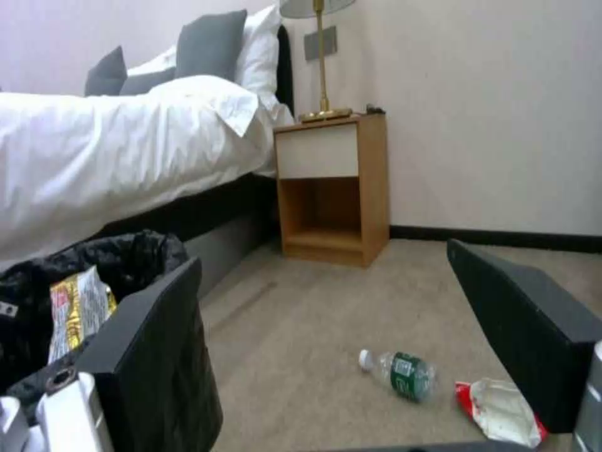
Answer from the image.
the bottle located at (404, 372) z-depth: 0.619 m
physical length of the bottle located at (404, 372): 0.167 m
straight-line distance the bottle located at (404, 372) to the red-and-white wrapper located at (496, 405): 0.160 m
